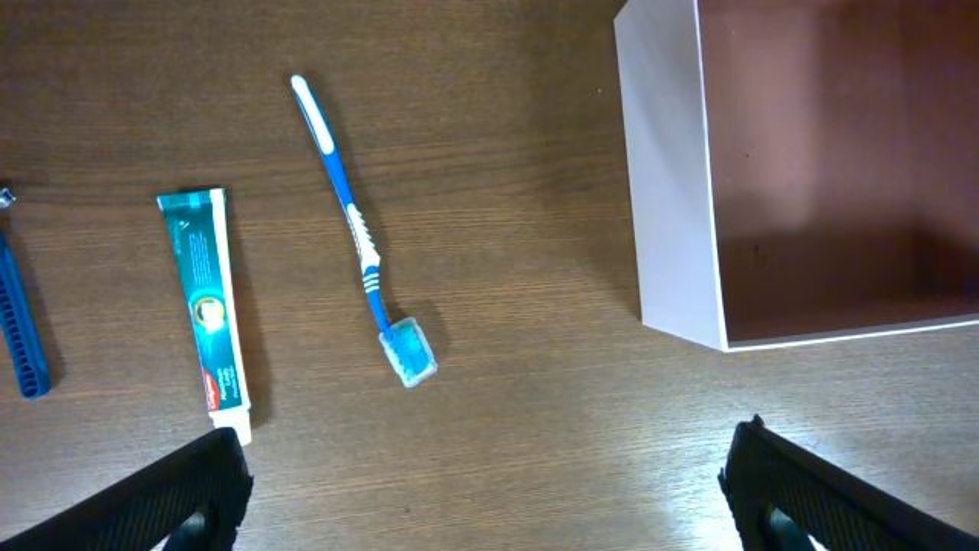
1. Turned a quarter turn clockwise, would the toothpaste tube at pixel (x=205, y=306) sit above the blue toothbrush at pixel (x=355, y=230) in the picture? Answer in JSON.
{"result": "yes"}
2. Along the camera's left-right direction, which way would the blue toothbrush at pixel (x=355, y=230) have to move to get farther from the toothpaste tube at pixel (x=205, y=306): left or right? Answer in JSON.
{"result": "right"}
